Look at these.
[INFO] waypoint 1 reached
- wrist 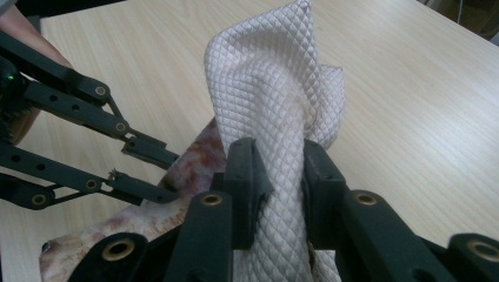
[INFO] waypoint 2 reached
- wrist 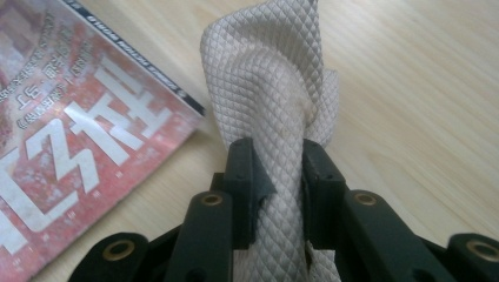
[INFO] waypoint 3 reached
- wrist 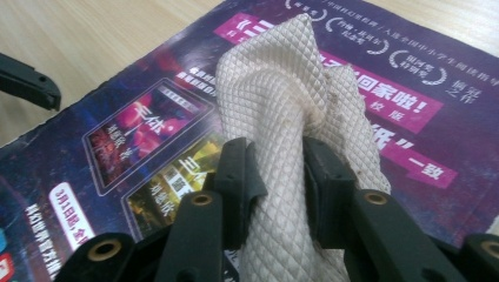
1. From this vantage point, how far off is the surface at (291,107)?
9.0 centimeters
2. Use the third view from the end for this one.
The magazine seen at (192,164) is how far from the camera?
14.2 centimeters
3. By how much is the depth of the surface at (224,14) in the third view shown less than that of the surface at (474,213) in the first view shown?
4.5 centimeters
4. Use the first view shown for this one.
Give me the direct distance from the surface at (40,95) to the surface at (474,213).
32.0 centimeters
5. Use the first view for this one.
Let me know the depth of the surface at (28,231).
18.9 centimeters
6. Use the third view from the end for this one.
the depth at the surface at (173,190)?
16.0 centimeters
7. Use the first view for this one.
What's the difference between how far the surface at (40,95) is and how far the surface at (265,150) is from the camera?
3.5 centimeters
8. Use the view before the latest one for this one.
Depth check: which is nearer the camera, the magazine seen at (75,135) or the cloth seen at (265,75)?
the cloth
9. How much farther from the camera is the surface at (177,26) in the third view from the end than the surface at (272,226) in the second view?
26.3 centimeters
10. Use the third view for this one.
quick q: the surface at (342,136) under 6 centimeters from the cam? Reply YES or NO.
NO
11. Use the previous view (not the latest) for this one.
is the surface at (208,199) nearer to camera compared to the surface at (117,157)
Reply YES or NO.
YES
